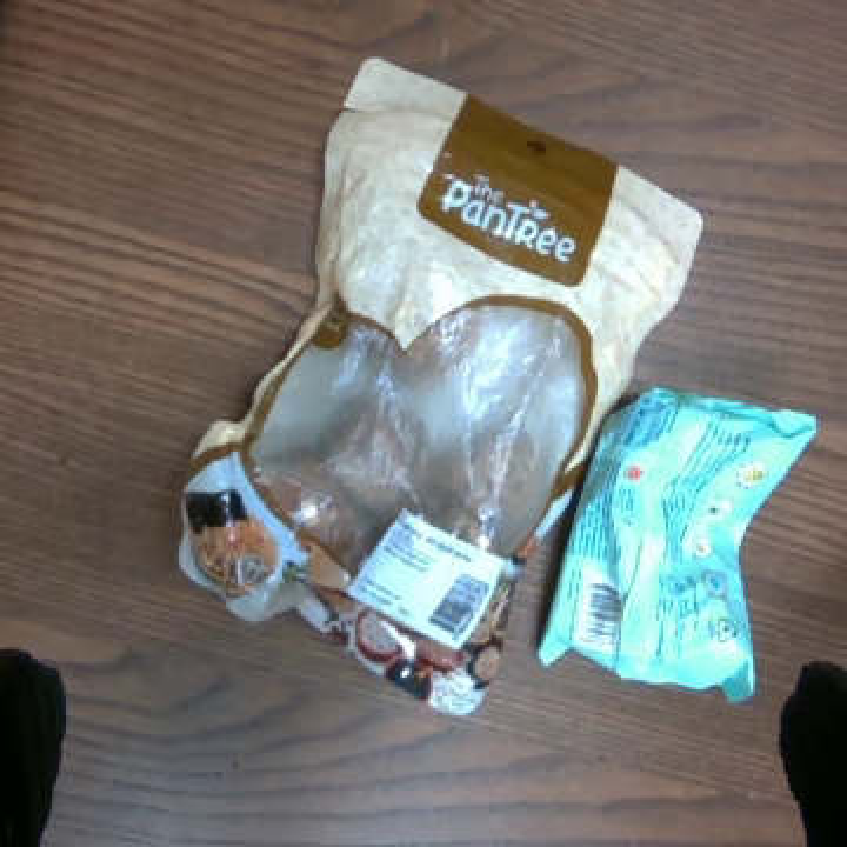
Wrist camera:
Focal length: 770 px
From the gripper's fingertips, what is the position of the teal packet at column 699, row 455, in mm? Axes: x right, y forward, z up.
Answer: (107, 192, 22)
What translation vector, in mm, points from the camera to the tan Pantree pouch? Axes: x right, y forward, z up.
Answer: (-15, 277, -25)
